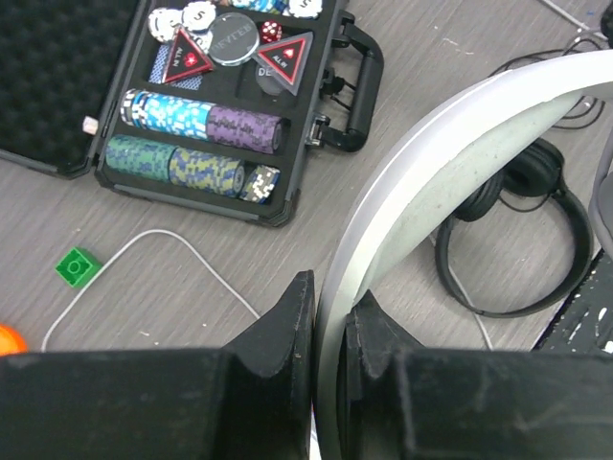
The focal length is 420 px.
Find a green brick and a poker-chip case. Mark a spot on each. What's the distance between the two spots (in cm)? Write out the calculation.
Green brick: at (77, 268), depth ≈ 44.9 cm
Poker-chip case: at (37, 62), depth ≈ 41.0 cm
Offset in the image plane ≈ 21.0 cm
Depth offset = 44.9 - 41.0 = 3.9 cm
Total distance = sqrt(offset in the image plane^2 + depth offset^2) = sqrt(21.0^2 + 3.9^2) = 21.4 cm
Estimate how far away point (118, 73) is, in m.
0.439
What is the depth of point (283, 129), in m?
0.431
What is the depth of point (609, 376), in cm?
3.3
